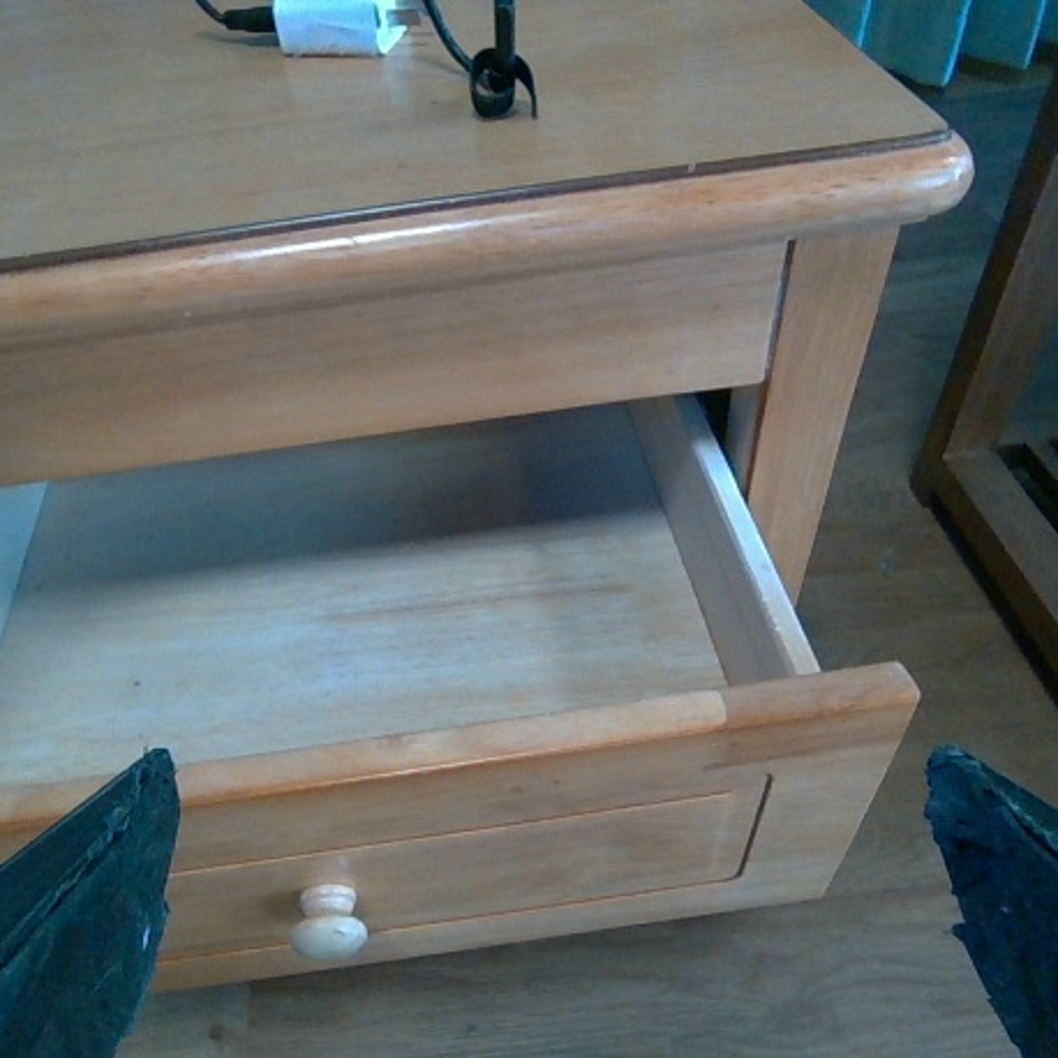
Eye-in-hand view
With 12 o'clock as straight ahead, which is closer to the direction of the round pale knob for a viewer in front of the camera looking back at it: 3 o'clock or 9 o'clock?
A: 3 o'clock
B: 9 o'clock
A
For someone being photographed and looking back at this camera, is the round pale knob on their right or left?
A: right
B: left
A
